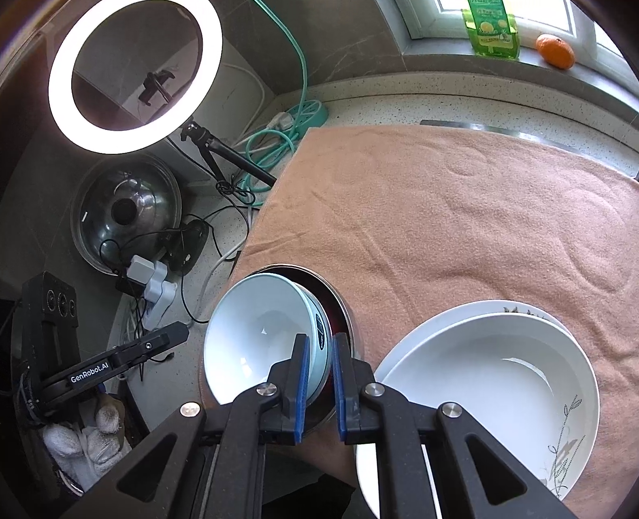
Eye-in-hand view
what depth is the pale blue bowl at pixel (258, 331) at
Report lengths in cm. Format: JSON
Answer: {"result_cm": 17.2}
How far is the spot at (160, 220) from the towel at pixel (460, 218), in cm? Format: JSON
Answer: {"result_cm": 61.7}
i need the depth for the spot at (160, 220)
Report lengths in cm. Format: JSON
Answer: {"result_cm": 52.5}
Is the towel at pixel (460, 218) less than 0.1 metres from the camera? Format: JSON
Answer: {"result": false}
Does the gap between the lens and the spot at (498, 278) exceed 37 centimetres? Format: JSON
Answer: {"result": false}
